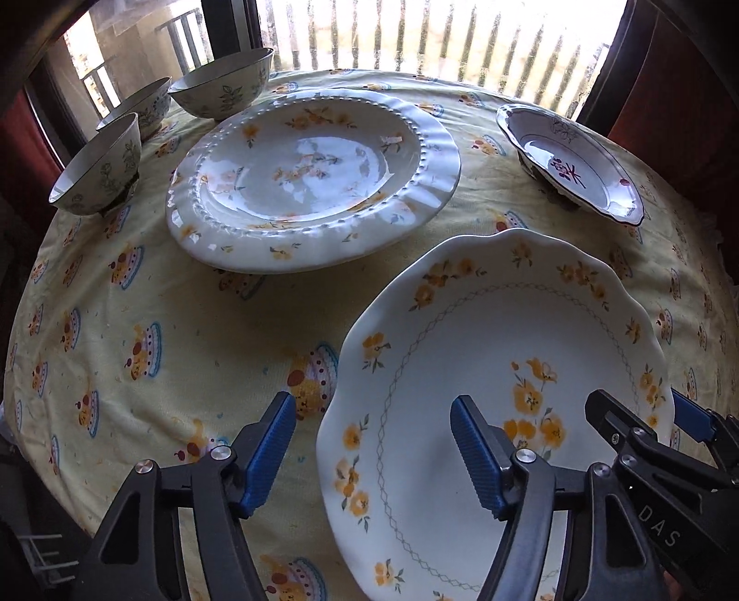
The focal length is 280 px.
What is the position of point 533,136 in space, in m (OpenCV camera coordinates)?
(0.175, -0.203, 0.222)

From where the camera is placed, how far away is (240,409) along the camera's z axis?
0.131 meters

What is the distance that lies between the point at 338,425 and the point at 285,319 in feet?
0.239

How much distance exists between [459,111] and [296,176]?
21.2 centimetres

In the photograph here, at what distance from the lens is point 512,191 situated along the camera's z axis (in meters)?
0.196

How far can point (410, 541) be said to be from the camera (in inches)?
3.84

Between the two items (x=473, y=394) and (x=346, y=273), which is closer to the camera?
(x=473, y=394)

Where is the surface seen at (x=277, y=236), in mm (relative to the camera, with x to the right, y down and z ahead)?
(-47, -43, 131)

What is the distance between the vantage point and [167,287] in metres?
0.155

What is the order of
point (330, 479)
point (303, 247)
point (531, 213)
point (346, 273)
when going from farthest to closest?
point (531, 213) > point (346, 273) > point (303, 247) > point (330, 479)

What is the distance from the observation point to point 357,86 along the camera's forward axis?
25.9cm

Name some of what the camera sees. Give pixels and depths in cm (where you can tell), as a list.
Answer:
- beaded-rim plate [314,175]: 18.4 cm
- window [415,36]
- table [184,323]: 14.7 cm

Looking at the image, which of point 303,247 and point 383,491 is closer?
point 383,491

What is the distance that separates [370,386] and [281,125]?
0.227 meters

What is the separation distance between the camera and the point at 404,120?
177 mm

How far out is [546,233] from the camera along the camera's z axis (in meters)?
0.180

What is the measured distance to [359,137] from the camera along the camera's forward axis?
0.197m

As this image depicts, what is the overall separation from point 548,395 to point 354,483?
11.4cm
